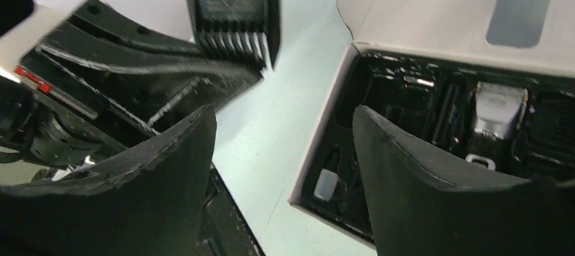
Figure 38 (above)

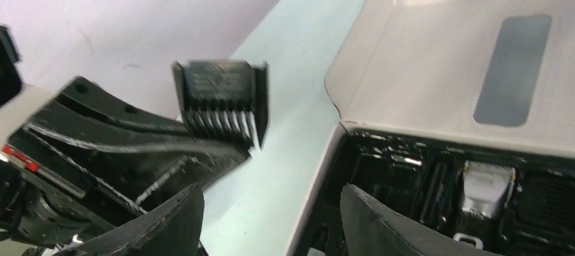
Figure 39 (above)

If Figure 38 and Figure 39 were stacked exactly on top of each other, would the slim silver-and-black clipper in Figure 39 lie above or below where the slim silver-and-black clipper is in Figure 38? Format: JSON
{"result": "below"}
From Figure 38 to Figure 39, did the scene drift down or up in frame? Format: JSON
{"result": "down"}
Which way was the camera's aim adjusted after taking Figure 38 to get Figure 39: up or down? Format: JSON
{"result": "up"}
